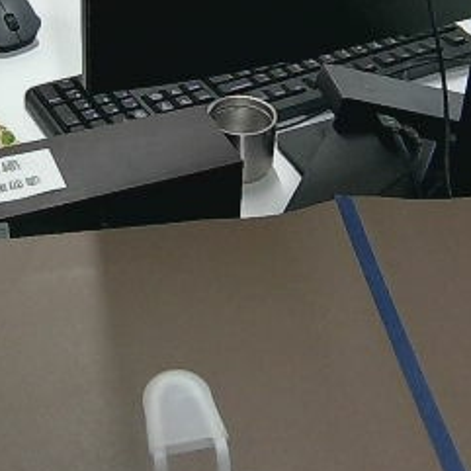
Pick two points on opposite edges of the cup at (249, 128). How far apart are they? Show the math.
True size ≈ 6.7 cm
Edges: (233, 96), (270, 169)
Apparent size = sqrt((270 - 233)^2 + (169 - 96)^2) = 82 px
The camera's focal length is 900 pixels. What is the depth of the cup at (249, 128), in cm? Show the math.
Distance = focal length * true size / apparent size = 900 * 6.7 / 82 = 73.5 cm
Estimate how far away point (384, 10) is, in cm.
65.4
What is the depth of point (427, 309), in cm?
48.5
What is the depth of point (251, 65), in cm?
63.4
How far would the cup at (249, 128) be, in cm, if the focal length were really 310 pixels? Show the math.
Distance = focal length * true size / apparent size = 310 * 6.7 / 82 = 25.3 cm
